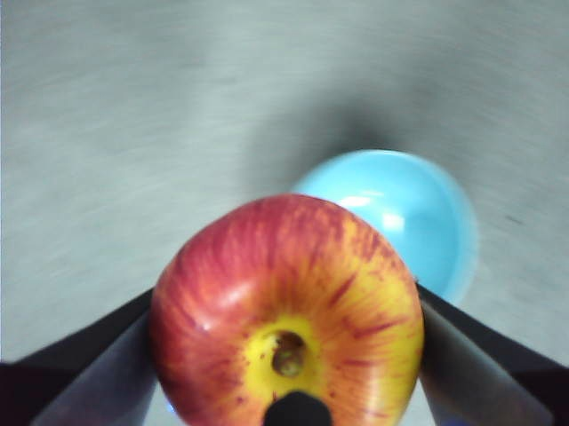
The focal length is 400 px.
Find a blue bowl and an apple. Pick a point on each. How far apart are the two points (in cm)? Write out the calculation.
Blue bowl: pixel (397, 191), depth ≈ 27.9 cm
Apple: pixel (287, 297), depth ≈ 8.9 cm
Gap in the image plane ≈ 8.2 cm
Depth gap = 27.9 − 8.9 = 19.0 cm
Total distance = √(gap in the image plane² + depth gap²) = √(8.2² + 19.0²) = 20.7 cm
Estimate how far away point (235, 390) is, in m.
0.088
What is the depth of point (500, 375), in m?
0.080
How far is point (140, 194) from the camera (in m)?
0.282
